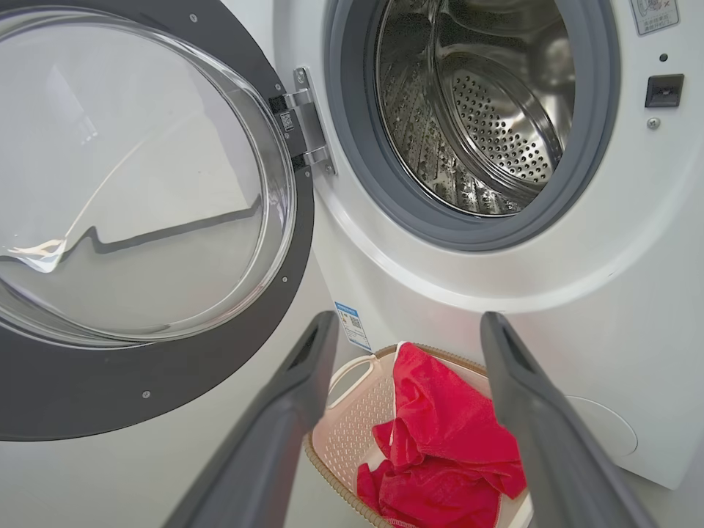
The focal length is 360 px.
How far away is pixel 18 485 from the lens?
738mm

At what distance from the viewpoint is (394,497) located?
0.431 meters

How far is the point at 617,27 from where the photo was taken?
241mm

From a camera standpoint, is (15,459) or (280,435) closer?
(280,435)

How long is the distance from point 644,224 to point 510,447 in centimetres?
28.8

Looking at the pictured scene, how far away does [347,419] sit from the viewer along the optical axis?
1.732 feet

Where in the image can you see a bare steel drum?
(486,125)

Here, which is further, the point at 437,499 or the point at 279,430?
the point at 437,499

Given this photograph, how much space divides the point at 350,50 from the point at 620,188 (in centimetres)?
33.9

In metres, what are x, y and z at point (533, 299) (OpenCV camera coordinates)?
(0.207, 0.040, 0.391)

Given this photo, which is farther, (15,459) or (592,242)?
(15,459)

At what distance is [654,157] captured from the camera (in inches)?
10.05

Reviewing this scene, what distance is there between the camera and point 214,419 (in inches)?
29.88

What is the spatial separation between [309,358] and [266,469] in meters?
0.027

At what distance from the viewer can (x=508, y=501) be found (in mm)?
406

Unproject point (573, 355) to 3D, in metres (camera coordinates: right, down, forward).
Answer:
(0.249, 0.103, 0.374)

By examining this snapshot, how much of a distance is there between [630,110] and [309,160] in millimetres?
383

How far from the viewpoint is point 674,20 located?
8.47 inches
